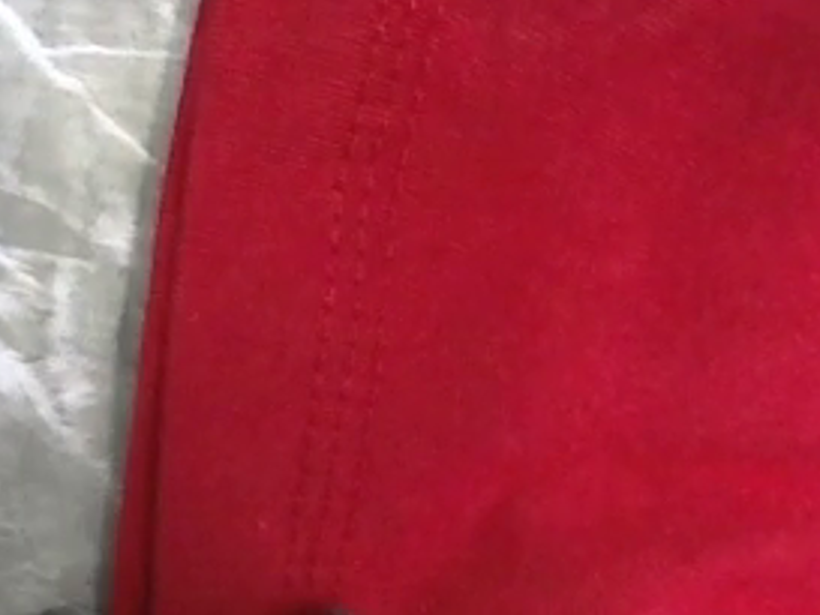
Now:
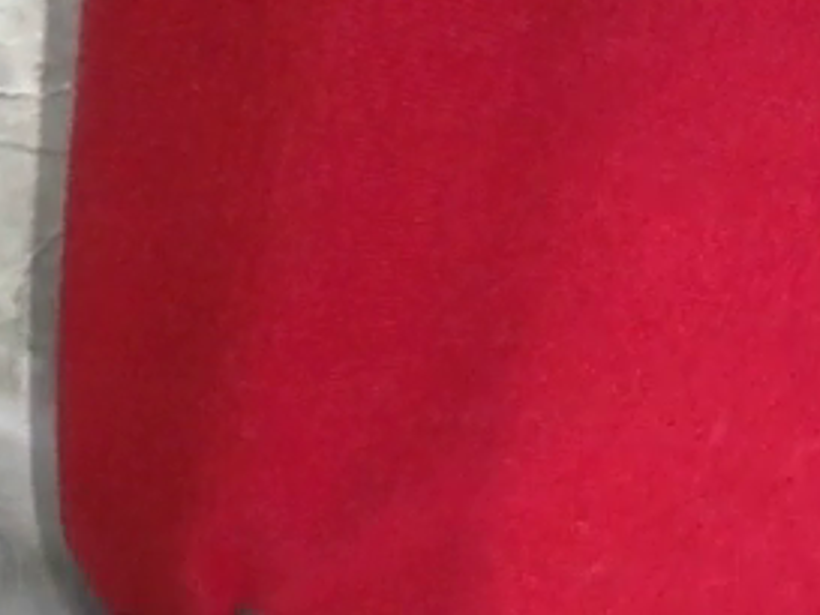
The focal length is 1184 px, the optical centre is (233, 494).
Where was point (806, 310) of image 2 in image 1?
out of view
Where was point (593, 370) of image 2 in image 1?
out of view
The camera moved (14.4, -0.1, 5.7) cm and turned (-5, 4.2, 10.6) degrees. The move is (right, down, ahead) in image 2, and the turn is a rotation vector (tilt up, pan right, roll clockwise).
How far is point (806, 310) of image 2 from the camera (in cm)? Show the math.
Match in image 1: out of view, so can't triangulate
Depth ≈ 15.1 cm
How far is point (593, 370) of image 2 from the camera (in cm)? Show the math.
Match in image 1: out of view, so can't triangulate
Depth ≈ 14.7 cm
